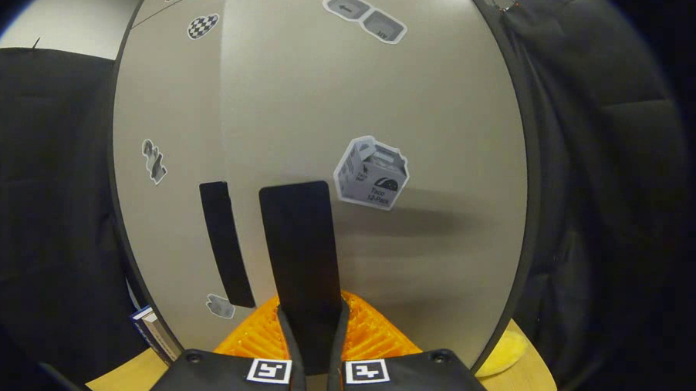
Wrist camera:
(1) The surface at (366,321) further away than the surface at (394,284)?
Solution: no
(2) distance from camera to the surface at (154,156)? (in centimeters)
Solution: approx. 16.6 cm
(3) Please report the distance between the lens and the surface at (266,281). (in centimeters)
Solution: approx. 17.7 cm
(4) How far away does the surface at (274,88) sit from the point where this was shot? (in centimeters)
Solution: approx. 14.7 cm
(5) What distance separates the surface at (439,162) from the camera? (in centimeters)
Solution: approx. 15.1 cm
(6) Camera-to-surface at (357,48) range? (in centimeters)
Solution: approx. 13.9 cm
